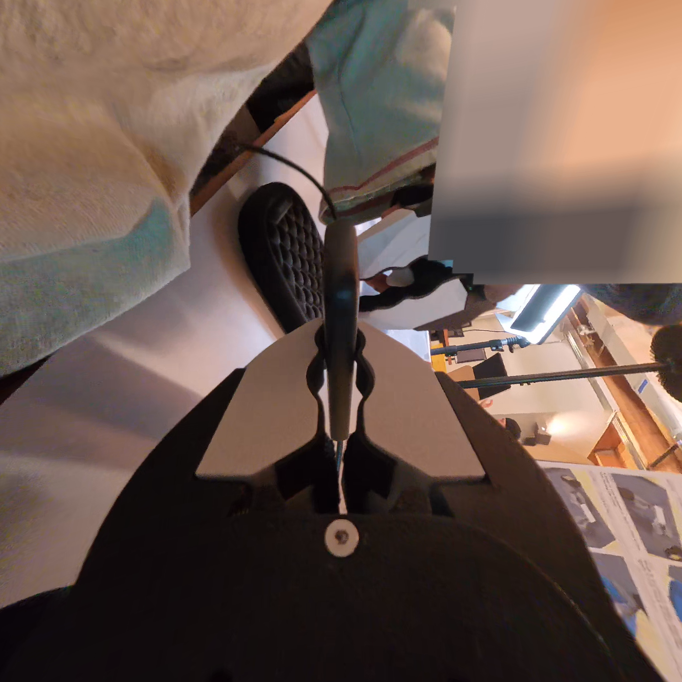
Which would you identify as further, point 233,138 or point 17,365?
point 233,138

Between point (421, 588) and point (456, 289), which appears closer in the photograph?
point (421, 588)

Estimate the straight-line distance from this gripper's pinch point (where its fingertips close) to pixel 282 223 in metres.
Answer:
0.142

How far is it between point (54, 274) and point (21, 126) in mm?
39

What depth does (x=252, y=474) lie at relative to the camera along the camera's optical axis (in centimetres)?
6.4

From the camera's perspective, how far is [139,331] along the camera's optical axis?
0.137 meters

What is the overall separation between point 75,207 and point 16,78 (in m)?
0.030

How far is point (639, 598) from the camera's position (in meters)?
0.413

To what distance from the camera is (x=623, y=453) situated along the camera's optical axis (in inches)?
177.33

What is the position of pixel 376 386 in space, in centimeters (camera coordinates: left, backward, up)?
(-1.1, -8.9, -1.4)

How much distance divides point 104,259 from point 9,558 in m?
0.099

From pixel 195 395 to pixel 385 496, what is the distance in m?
0.127

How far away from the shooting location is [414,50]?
6.65 inches

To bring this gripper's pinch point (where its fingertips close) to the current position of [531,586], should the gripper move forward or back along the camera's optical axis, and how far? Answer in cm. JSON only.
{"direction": "back", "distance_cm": 10.0}

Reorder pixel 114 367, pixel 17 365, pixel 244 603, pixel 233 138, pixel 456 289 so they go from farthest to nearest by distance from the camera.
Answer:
pixel 233 138 > pixel 456 289 > pixel 114 367 > pixel 17 365 > pixel 244 603

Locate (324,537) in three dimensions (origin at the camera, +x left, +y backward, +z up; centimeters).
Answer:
(0.3, -5.0, -3.5)

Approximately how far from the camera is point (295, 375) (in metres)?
0.092

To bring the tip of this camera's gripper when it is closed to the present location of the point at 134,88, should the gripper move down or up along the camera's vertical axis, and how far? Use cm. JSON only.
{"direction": "up", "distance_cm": 7.6}

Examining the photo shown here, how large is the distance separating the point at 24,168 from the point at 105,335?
0.069 m

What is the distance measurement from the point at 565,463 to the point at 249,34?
72.8 cm

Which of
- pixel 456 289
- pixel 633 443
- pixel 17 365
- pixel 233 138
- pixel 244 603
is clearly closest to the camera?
pixel 244 603

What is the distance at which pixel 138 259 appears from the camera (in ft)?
0.354

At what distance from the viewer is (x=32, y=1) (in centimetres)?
6.3

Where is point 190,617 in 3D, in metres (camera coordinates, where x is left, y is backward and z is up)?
(0.022, -0.041, -0.040)

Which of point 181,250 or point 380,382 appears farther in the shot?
point 181,250

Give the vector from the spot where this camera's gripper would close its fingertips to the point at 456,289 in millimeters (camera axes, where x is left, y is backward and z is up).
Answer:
(-72, -33, 24)

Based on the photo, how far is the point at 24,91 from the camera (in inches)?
2.89
